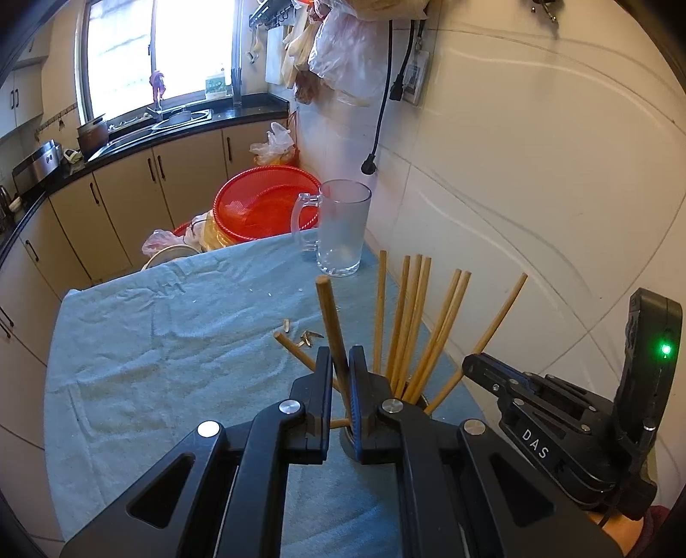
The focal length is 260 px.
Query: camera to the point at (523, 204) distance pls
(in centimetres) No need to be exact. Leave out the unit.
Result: 30
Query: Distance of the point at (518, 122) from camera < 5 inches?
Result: No.
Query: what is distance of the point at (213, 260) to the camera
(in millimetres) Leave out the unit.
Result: 457
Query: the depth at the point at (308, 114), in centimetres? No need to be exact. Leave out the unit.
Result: 88
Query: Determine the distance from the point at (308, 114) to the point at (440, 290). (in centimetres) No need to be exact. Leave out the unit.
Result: 85
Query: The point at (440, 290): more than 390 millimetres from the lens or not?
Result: Yes.
